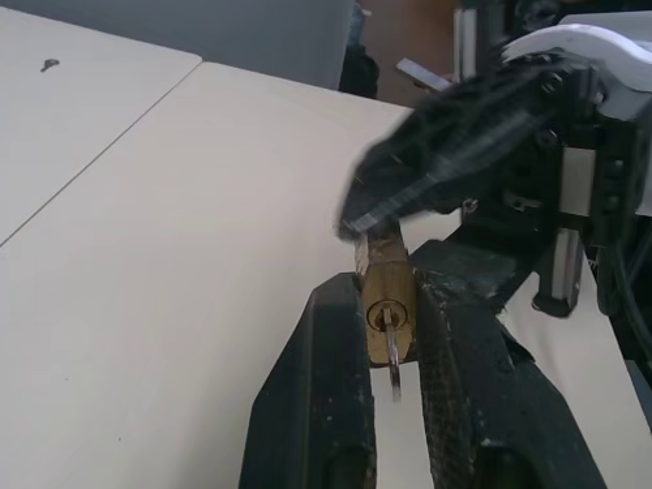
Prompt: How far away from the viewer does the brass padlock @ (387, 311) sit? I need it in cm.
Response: 9.9 cm

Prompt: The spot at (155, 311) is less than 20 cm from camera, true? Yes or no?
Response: no

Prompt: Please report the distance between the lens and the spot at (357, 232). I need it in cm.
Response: 10.6 cm

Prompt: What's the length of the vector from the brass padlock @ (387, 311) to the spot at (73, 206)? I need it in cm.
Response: 30.7 cm

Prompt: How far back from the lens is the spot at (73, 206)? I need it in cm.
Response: 34.5 cm

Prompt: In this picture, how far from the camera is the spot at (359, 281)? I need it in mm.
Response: 99 mm

